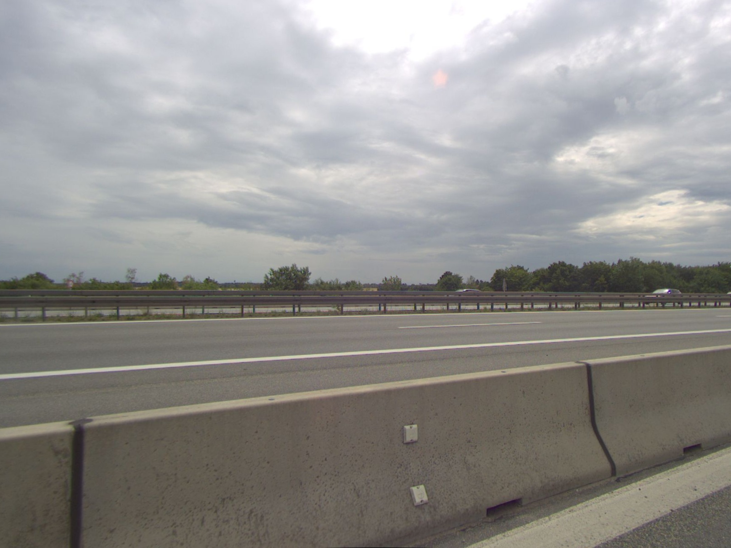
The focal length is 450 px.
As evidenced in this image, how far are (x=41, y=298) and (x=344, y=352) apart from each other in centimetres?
1090

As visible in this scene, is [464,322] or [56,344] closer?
[56,344]

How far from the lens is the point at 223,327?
39.8 feet

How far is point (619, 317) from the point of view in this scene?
16935mm

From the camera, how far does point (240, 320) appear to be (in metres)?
13.7

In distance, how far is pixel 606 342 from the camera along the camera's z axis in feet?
34.2

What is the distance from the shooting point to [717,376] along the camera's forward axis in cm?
463

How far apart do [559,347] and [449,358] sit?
10.3 ft

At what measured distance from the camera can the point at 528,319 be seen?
52.2ft

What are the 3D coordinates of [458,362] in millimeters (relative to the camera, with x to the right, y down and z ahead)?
(1615, 1478, 7779)

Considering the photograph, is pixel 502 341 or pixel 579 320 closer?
pixel 502 341

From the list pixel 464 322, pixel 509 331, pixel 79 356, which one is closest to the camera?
pixel 79 356

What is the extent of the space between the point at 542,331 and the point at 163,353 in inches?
376

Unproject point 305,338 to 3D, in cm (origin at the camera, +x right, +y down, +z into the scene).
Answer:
(-140, 144, 1059)

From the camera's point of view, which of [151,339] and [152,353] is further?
[151,339]

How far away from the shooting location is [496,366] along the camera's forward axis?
753 cm

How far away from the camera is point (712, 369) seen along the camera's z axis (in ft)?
14.9

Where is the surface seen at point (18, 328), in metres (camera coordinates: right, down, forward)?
(-8.58, 1.28, 11.41)

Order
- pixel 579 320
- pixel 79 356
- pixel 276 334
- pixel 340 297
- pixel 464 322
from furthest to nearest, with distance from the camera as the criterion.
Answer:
1. pixel 340 297
2. pixel 579 320
3. pixel 464 322
4. pixel 276 334
5. pixel 79 356

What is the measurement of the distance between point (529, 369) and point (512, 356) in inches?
48.3

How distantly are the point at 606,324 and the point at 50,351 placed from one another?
1491 cm

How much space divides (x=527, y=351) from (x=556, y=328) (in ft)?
16.2

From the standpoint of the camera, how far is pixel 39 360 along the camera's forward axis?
753 cm
